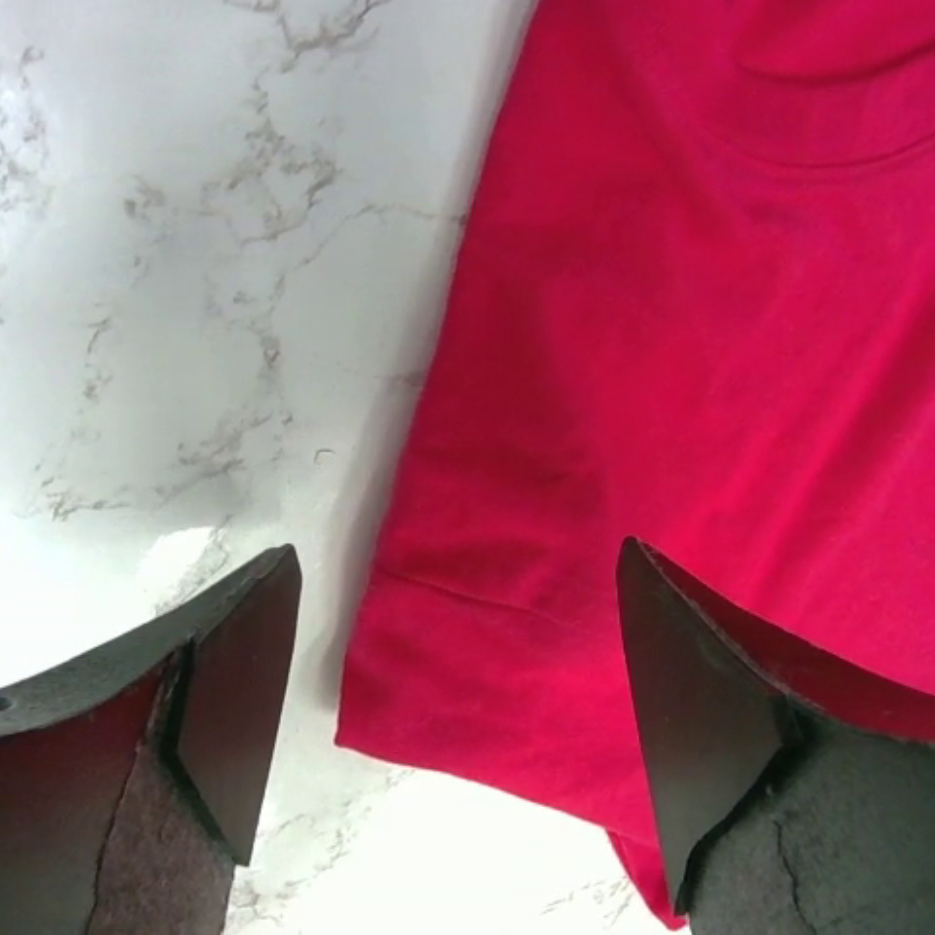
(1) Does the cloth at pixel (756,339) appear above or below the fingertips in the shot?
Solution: Above
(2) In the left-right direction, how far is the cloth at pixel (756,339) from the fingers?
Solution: Right: 0.074 m
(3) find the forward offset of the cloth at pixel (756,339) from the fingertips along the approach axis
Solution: 0.063 m
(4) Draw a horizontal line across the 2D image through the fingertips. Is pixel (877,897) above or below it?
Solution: Below
